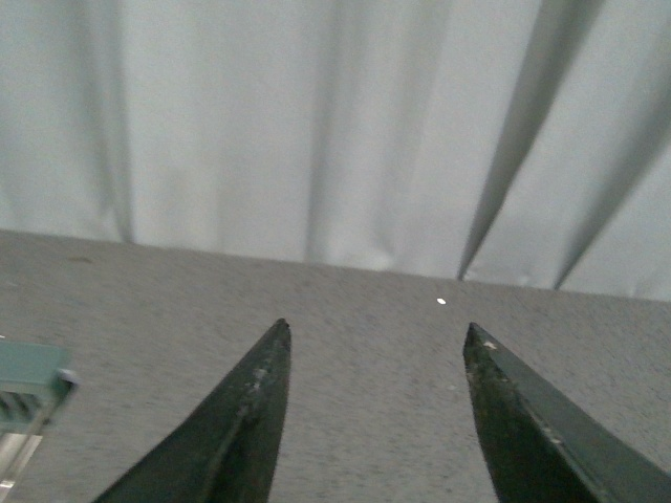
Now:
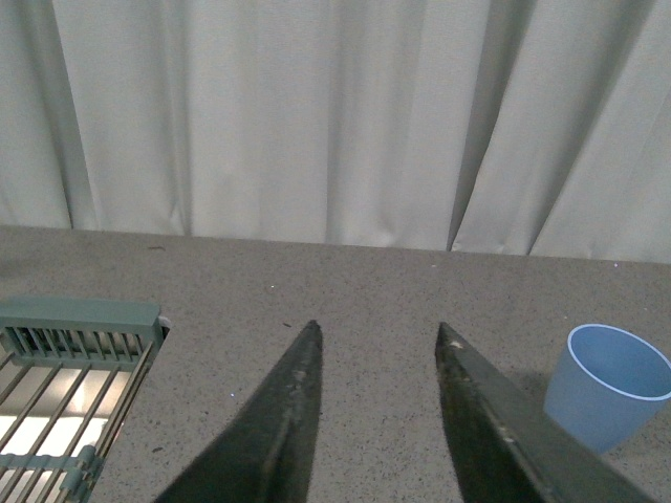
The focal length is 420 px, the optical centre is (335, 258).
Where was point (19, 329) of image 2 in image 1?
out of view
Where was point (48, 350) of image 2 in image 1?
out of view
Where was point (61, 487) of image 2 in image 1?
out of view
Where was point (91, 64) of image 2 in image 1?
out of view
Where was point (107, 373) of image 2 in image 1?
out of view
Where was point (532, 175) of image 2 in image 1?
[577, 193]
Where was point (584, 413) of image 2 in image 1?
out of view
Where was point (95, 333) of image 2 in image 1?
out of view
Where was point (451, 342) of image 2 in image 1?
on the gripper
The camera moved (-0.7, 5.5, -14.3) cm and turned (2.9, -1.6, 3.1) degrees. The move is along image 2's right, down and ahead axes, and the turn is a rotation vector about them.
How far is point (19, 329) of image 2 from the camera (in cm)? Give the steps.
In image 1: out of view, so can't triangulate
Depth ≈ 45.1 cm
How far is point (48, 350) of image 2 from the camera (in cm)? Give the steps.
In image 1: out of view, so can't triangulate
Depth ≈ 46.7 cm
